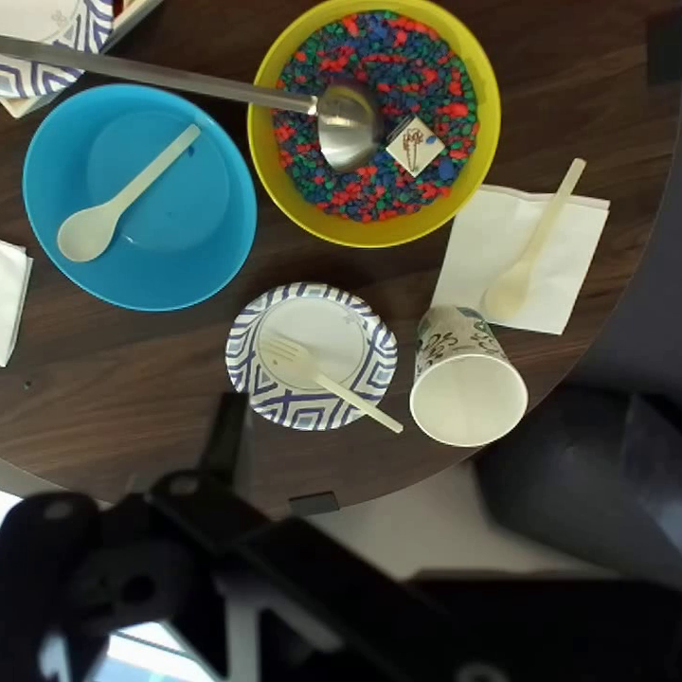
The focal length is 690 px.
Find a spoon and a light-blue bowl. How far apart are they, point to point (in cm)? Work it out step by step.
Spoon: pixel (87, 228), depth ~ 55.9 cm
Light-blue bowl: pixel (171, 259), depth ~ 59.5 cm
Gap in the image plane ~ 6.4 cm
Depth gap = 59.5 - 55.9 = 3.6 cm
Straight-line distance = sqrt(gap in the image plane**2 + depth gap**2) = sqrt(6.4**2 + 3.6**2) = 7.3 cm
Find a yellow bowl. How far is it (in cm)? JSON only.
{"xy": [369, 235], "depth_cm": 53.3}
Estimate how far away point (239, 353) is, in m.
0.629
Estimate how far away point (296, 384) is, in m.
0.653
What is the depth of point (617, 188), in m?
0.565
